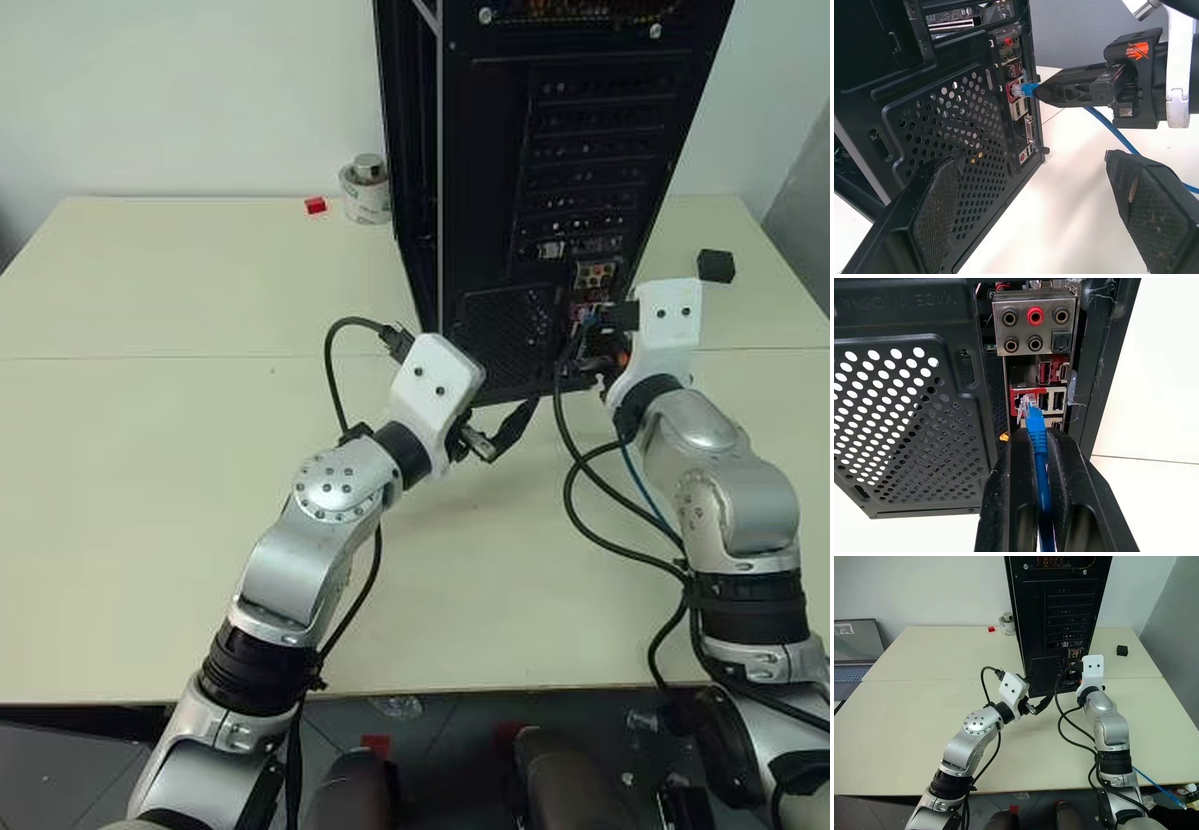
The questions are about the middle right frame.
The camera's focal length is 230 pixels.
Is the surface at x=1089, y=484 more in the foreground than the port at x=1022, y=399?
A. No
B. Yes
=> B.
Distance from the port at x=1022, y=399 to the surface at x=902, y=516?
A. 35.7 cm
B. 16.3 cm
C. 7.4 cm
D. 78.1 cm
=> B.
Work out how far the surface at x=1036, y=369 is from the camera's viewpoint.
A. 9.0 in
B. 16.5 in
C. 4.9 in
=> C.
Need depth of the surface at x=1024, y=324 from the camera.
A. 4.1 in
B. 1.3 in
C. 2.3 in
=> A.
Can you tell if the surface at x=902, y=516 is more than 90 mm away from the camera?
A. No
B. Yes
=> B.
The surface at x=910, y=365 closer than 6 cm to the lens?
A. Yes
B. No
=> B.
